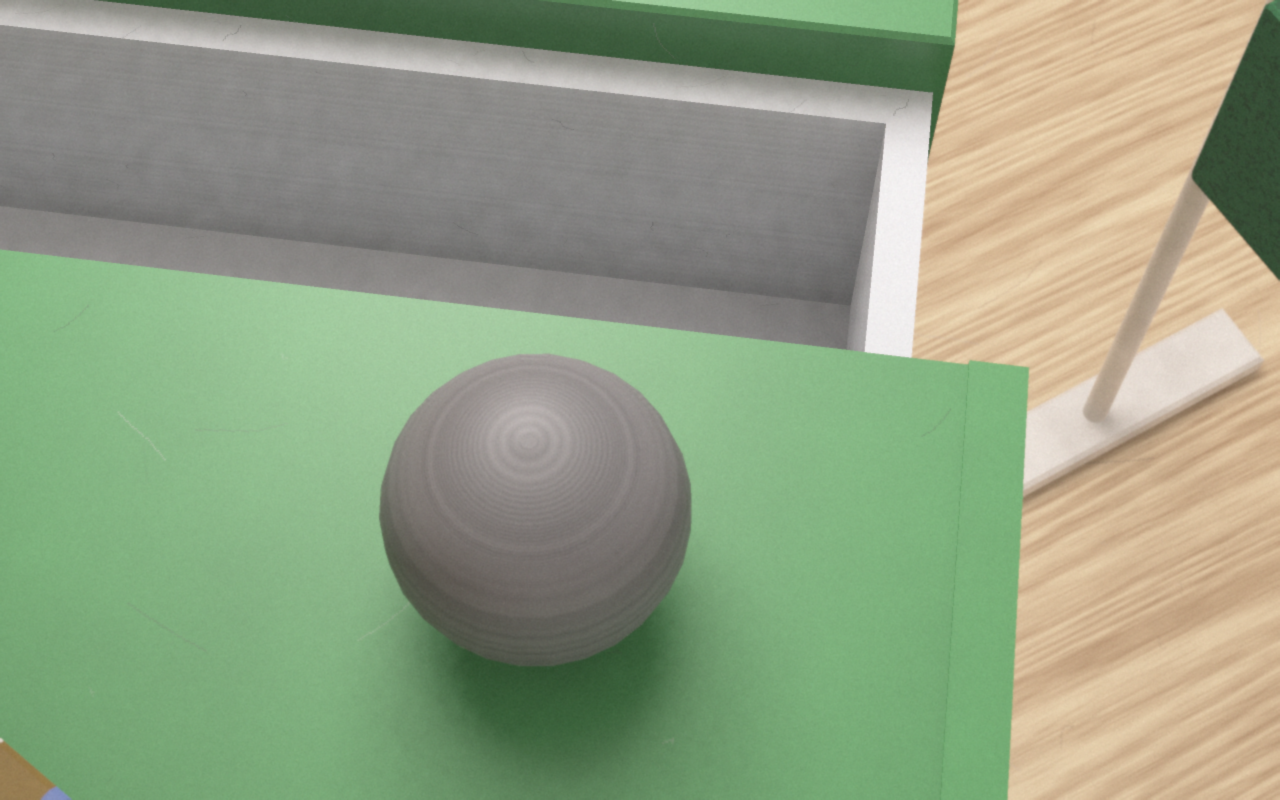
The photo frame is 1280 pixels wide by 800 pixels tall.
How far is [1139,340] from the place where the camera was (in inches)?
30.28

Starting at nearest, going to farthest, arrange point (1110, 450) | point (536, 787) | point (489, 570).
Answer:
point (489, 570), point (536, 787), point (1110, 450)

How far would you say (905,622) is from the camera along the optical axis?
28.3 centimetres

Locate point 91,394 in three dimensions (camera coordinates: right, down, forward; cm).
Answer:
(-8.4, -0.1, 30.0)

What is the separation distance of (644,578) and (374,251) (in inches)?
7.26

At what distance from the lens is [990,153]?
35.84 inches

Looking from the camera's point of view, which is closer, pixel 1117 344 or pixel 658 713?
pixel 658 713

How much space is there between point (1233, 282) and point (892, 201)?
57.6cm

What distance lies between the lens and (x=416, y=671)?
0.28 meters

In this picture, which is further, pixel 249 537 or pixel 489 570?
pixel 249 537

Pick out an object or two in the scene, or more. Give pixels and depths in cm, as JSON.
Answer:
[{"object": "ball", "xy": [535, 509], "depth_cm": 24.7}]

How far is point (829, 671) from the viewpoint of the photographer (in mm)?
280

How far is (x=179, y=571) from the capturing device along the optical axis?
0.941 feet

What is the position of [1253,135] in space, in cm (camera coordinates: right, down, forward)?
(18.0, -7.8, 57.3)

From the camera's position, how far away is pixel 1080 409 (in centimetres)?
83.6

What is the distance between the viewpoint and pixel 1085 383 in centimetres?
84.2

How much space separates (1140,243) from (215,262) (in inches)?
22.38

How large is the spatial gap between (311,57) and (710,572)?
13.7cm
